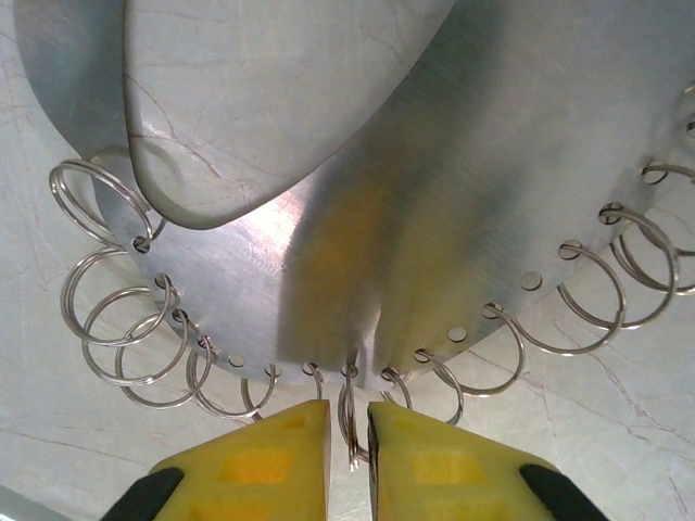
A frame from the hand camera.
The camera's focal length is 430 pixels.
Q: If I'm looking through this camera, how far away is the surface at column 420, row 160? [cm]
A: 8.3 cm
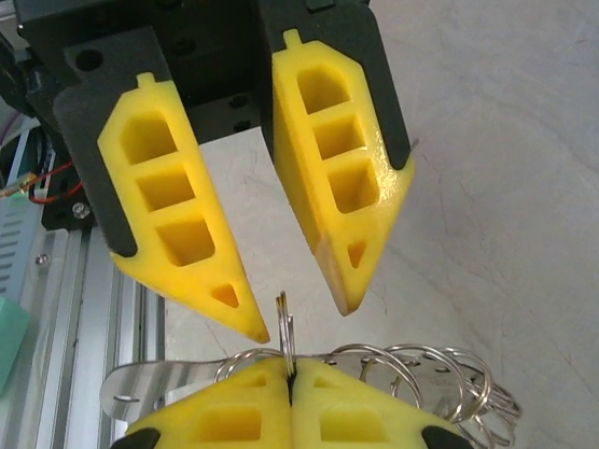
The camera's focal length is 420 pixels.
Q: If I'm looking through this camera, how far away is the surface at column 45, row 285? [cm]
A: 31.6 cm
